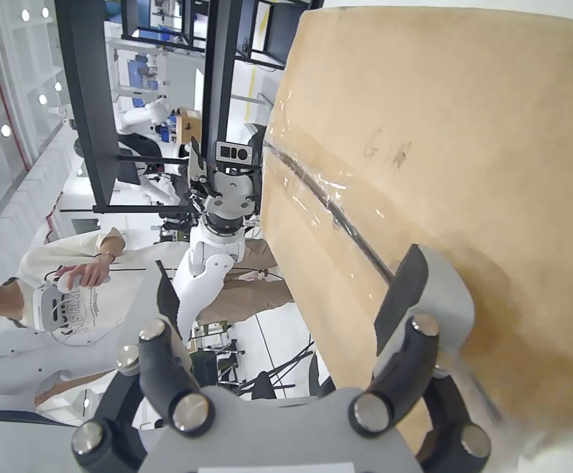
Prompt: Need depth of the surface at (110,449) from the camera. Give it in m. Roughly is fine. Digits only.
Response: 0.05

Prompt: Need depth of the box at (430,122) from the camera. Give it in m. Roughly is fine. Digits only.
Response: 0.11

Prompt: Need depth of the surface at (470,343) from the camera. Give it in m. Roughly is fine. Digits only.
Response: 0.10

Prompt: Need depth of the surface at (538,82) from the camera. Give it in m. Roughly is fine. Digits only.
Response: 0.07

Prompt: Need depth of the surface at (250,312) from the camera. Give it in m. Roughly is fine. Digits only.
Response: 1.04

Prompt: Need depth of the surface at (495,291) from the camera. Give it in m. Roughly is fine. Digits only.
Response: 0.09

